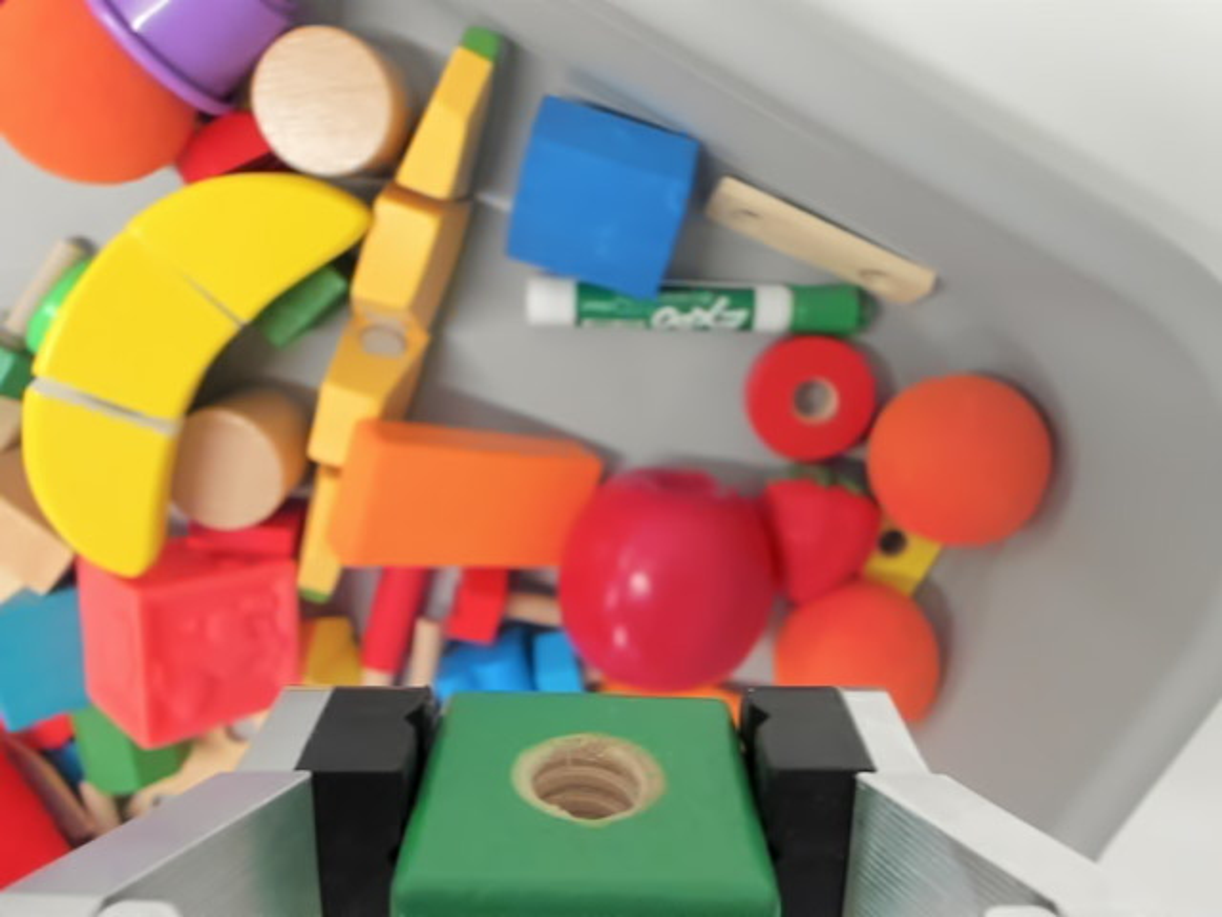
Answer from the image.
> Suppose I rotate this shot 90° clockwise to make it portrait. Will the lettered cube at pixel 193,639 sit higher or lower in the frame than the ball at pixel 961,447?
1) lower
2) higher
2
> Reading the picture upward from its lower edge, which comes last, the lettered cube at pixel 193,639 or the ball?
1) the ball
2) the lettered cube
1
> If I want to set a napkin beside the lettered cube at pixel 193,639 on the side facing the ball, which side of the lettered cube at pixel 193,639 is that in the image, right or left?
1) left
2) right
2
